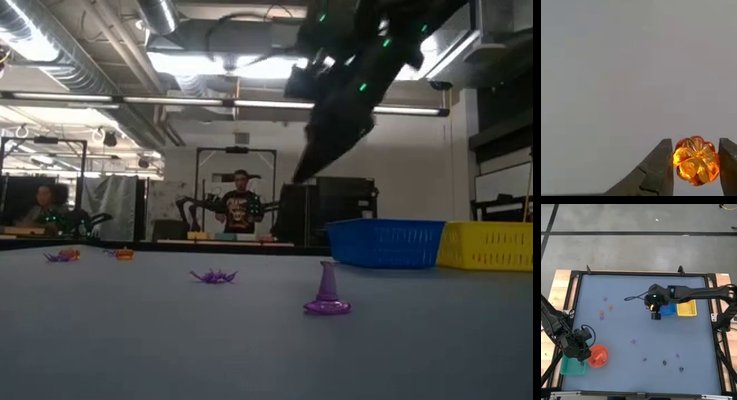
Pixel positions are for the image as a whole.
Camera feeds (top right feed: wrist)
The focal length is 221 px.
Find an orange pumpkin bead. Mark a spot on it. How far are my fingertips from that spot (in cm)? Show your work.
Where the fingertips would meet: at (693, 152), depth ≈ 10.9 cm
Orange pumpkin bead: at (695, 161), depth ≈ 9.4 cm
Ahead = object depth − fingertip depth = 9.4 − 10.9 = -1.5 cm
Right of the fingertips ≈ 0.0 cm
Down from the fingertips ≈ 0.1 cm
Total distance = √(ahead² + right² + down²) = √((-1.5)² + 0.0² + 0.1²) = 1.5 cm
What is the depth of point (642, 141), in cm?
20.7
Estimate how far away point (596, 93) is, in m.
0.21
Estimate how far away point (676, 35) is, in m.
0.24
